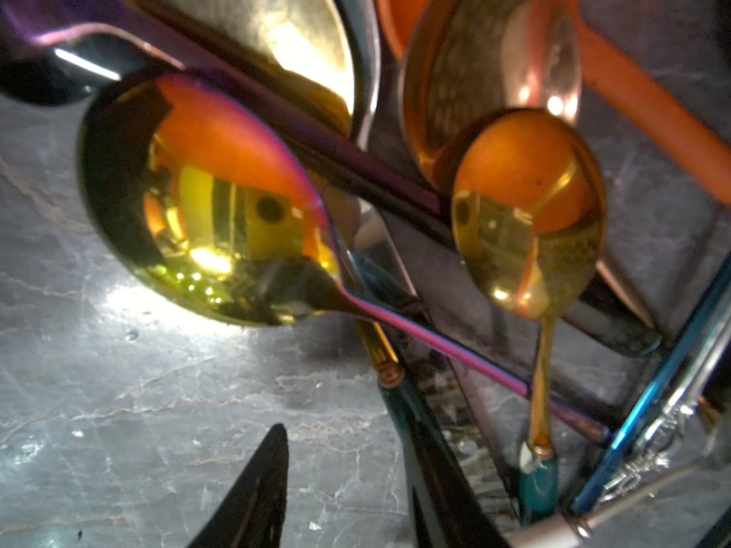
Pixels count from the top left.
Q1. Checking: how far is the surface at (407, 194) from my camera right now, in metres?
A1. 0.08 metres.

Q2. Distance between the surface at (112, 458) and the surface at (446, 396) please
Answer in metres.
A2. 0.12 metres.

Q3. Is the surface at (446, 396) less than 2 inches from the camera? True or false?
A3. False.

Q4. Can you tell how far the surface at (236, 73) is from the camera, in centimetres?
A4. 6 centimetres.

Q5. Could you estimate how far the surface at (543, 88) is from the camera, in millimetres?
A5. 69 millimetres.

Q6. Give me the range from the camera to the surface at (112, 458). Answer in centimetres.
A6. 10 centimetres.

